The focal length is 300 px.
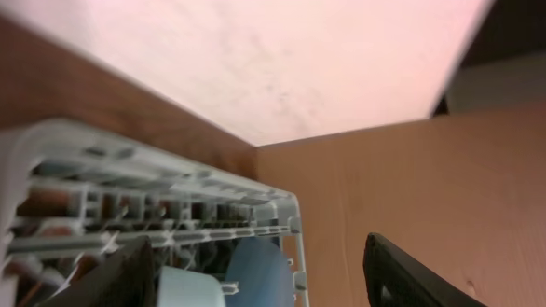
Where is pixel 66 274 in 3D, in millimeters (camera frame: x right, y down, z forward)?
(-149, 88, 212)

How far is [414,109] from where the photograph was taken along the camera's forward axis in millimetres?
528

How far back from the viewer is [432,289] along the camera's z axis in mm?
69

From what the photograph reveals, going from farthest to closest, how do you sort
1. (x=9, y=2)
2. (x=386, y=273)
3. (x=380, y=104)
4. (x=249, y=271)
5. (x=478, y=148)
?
1. (x=478, y=148)
2. (x=380, y=104)
3. (x=249, y=271)
4. (x=9, y=2)
5. (x=386, y=273)

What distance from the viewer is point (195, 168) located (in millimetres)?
254

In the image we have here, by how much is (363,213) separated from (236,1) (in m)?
0.465

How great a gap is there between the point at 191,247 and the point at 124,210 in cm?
10.9

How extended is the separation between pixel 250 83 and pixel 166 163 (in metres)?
0.189

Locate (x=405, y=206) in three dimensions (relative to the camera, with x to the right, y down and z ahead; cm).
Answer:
(24.2, 9.7, 56.1)

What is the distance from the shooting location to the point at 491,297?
0.495 metres

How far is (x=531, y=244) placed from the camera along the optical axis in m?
0.491

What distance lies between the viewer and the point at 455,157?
54.8 cm

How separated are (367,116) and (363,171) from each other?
116 millimetres

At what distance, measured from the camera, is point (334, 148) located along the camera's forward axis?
626 millimetres

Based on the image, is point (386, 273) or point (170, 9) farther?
point (170, 9)

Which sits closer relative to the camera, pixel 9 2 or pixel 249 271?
pixel 9 2

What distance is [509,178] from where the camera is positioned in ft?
1.688

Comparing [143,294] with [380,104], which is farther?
[380,104]

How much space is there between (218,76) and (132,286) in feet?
0.969

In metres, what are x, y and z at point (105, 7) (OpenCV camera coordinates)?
(-0.129, -0.112, 0.225)

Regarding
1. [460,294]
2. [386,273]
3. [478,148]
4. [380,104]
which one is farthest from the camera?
[478,148]

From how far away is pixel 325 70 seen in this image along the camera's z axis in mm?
362

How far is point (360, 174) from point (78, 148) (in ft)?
1.714
